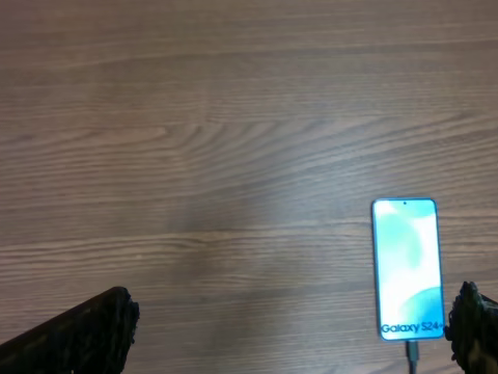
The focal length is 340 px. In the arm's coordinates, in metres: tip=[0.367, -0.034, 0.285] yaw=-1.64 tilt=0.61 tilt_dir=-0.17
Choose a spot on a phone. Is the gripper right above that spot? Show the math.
Phone: pixel (407, 248)
Where the gripper would land: (277, 255)
Offset right in the picture ≈ 0.147 m
Offset up in the picture ≈ 0.009 m
Picture right, in the arm's axes = (cos(yaw), sin(yaw)) = (cos(-1.64), sin(-1.64)) = (-0.069, -0.998)
Picture up, in the arm's axes = (-sin(yaw), cos(yaw)) = (0.998, -0.069)
Move = offset right * picture right + offset up * picture up = 0.147 * (-0.069, -0.998) + 0.009 * (0.998, -0.069) = (-0.001, -0.147) m
New position = tip + move = (0.367, -0.034) + (-0.001, -0.147) = (0.366, -0.181) m
Length of the move = sqrt((-0.001)^2 + (-0.147)^2) = 0.147 m
Lined up (within 0.02 m)? 0.147 >= 0.02, so no
